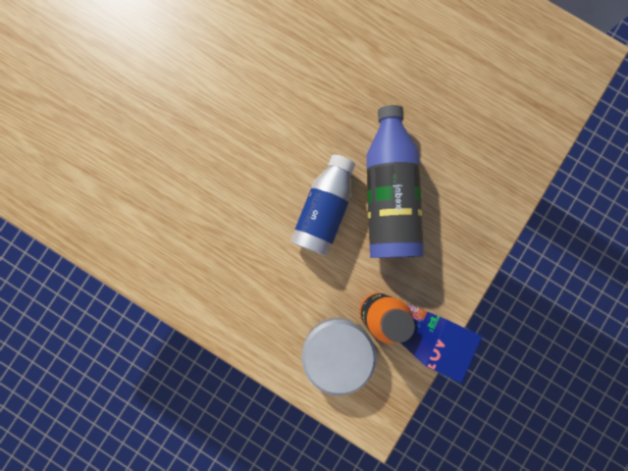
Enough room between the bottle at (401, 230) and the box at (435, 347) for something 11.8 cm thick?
nope

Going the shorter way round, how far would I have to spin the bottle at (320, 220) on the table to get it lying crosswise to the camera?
69 degrees

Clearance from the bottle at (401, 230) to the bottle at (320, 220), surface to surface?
1.3 cm

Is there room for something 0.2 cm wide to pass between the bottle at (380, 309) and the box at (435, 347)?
yep

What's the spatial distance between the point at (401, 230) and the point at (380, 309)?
9.6 cm

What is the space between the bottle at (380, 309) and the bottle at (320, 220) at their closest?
6.8 cm

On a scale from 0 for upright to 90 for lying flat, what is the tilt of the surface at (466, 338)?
90 degrees

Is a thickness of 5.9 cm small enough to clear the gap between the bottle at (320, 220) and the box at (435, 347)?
yep

